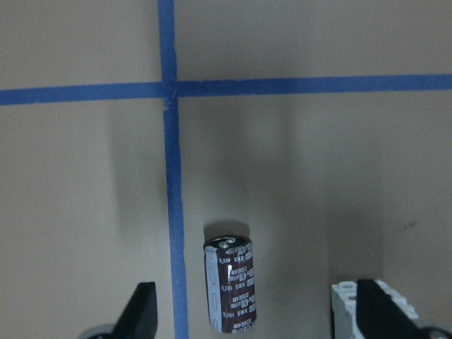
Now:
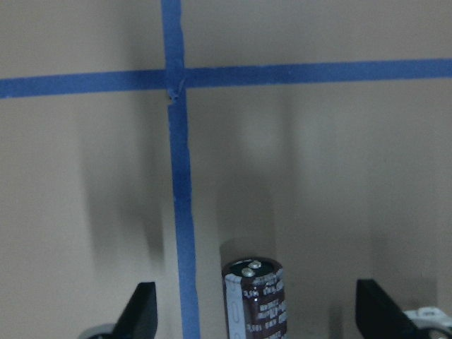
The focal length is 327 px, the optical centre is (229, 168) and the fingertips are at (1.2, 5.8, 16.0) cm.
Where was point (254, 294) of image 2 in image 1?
[227, 261]
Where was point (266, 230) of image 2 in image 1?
[241, 213]
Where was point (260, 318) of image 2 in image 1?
[231, 281]
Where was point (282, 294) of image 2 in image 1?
[251, 263]
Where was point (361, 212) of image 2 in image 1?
[319, 199]
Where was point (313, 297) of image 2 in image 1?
[278, 268]
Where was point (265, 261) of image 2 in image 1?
[239, 238]
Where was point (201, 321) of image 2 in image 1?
[188, 288]
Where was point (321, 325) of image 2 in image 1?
[282, 291]
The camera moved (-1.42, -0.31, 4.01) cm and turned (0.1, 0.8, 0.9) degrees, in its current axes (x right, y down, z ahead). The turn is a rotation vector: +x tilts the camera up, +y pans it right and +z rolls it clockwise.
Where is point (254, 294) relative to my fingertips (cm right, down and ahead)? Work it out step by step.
In image 1: (227, 261)
Lens distortion: small
With the camera's turn undone = (227, 261) rotated by (-0.1, -0.8, -0.9) degrees = (224, 262)
Disparity in y = 262 - 294 = -32 px
Pixels from centre = 262 - 168 = 94 px
Depth = (focal length * move down - pixels from centre * move ahead) / disparity = (327 * (-0.31) - 94 * 4.01) / (-32) = (-101.37 - 376.94) / (-32) = -478.31 / (-32) = 14.9 cm
Right of the camera = (x - centre x) * depth / focal length = (254 - 229) * 14.9 / 327 = 1.1 cm
Down from the camera = (y - centre y) * depth / focal length = (294 - 168) * 14.9 / 327 = 5.7 cm
Offset = (right, down, depth) - fingertips = (1.1, 5.7, 14.9) - (1.2, 5.8, 16.0) = (-0.1, -0.1, -1.1) cm
Is that point where the fingertips would close? yes
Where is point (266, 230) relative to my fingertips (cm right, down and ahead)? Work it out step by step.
In image 1: (241, 213)
Lens distortion: small
With the camera's turn undone = (241, 213) rotated by (-0.1, -0.8, -0.9) degrees = (237, 213)
Disparity in x = 237 - 266 = -29 px
Pixels from centre = 237 - 229 = 8 px
Depth = (focal length * move right - pixels from centre * move ahead) / disparity = (327 * (-1.42) - 8 * 4.01) / (-29) = (-464.34 - 32.08) / (-29) = -496.42 / (-29) = 17.1 cm
Right of the camera = (x - centre x) * depth / focal length = (266 - 229) * 17.1 / 327 = 1.9 cm
Down from the camera = (y - centre y) * depth / focal length = (230 - 168) * 17.1 / 327 = 3.2 cm
Offset = (right, down, depth) - fingertips = (1.9, 3.2, 17.1) - (1.2, 5.8, 16.0) = (0.7, -2.6, 1.1) cm
Is that point where the fingertips would close? no
